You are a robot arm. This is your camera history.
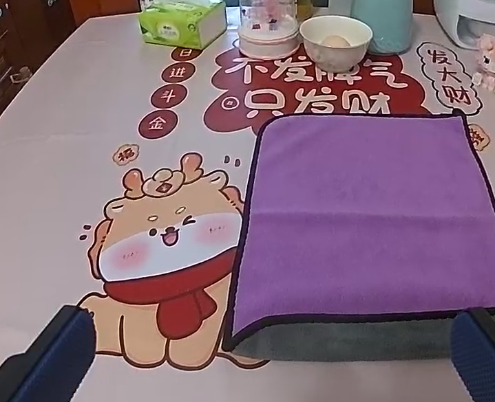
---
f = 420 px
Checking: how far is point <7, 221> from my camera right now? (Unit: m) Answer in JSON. {"estimate_m": 0.480}
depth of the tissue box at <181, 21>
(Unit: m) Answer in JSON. {"estimate_m": 0.679}
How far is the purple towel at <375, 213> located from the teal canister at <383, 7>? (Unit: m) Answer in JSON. {"estimate_m": 0.371}
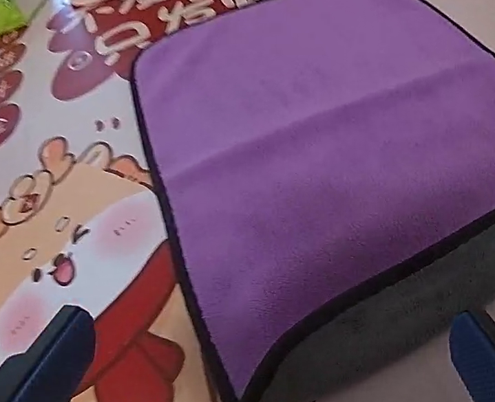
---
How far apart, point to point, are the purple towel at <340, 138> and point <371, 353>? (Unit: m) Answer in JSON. {"estimate_m": 0.143}
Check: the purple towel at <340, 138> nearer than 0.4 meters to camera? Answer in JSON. {"estimate": true}
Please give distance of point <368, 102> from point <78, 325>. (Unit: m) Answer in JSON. {"estimate_m": 0.249}
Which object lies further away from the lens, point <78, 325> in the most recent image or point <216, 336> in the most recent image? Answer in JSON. {"estimate": "point <216, 336> in the most recent image"}
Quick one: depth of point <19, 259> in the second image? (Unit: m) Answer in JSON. {"estimate_m": 0.266}
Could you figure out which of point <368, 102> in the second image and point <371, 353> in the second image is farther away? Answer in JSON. {"estimate": "point <368, 102> in the second image"}
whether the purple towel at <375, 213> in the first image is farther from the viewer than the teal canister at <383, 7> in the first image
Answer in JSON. {"estimate": false}
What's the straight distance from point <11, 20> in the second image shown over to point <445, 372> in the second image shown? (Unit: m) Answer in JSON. {"estimate_m": 0.601}
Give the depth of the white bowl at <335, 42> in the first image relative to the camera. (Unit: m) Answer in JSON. {"estimate_m": 0.626}
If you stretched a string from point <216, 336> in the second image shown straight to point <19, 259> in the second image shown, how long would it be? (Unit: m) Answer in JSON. {"estimate_m": 0.157}
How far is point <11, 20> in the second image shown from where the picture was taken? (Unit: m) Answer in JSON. {"estimate_m": 0.466}
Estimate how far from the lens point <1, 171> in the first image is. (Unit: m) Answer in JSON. {"estimate_m": 0.545}
